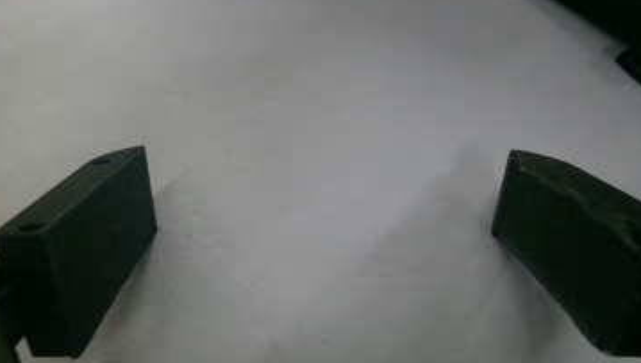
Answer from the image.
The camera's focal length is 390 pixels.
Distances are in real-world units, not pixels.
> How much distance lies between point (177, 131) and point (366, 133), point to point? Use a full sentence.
The actual distance between point (177, 131) and point (366, 133) is close to 53 mm.
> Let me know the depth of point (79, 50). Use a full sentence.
The distance from the camera to point (79, 50) comes out to 115 mm.
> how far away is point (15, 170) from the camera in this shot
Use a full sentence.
The range from the camera to point (15, 170) is 97 mm.
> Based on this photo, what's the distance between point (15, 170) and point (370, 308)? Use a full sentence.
The real-world distance between point (15, 170) and point (370, 308) is approximately 98 mm.
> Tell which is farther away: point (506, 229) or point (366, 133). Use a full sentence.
Depth comparison of point (506, 229) and point (366, 133): the farther is point (366, 133).
